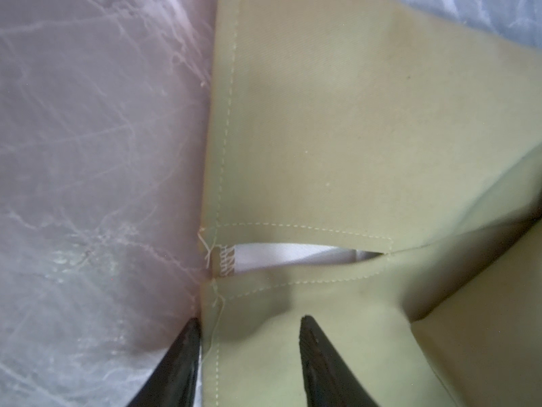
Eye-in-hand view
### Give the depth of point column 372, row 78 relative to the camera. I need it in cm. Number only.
8.5

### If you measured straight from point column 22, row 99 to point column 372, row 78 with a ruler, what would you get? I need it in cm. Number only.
11.9

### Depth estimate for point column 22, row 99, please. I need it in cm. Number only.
6.6

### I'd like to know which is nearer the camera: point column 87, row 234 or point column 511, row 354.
point column 87, row 234

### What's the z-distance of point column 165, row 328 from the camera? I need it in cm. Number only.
9.2

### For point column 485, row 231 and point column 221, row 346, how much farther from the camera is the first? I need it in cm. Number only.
3.7

